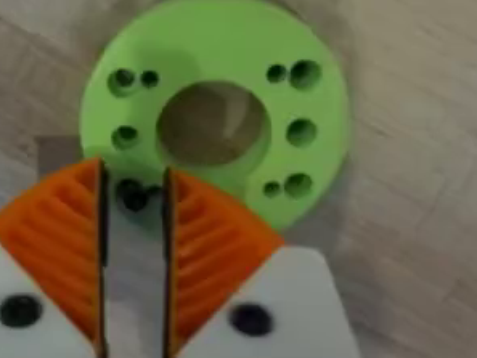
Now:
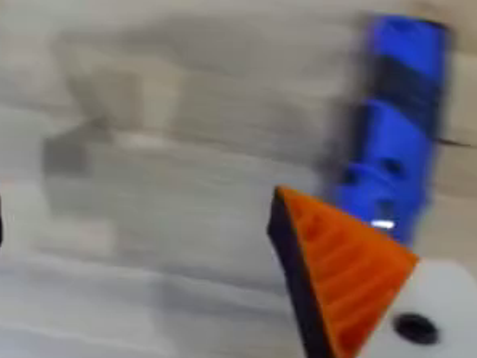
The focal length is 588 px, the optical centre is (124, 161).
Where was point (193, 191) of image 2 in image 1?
out of view
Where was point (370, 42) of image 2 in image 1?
out of view
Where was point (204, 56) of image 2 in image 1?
out of view
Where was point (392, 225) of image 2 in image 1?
out of view
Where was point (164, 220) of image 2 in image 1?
out of view
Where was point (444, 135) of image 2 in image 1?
out of view
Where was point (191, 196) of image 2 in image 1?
out of view
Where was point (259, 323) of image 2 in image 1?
out of view
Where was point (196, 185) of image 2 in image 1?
out of view
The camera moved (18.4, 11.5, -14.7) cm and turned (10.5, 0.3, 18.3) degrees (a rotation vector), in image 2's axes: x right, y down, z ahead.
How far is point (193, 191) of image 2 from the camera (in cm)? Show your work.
In image 1: out of view, so can't triangulate
Depth: about 38.9 cm
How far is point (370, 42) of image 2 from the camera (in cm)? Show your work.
In image 1: out of view, so can't triangulate
Depth: about 37.6 cm
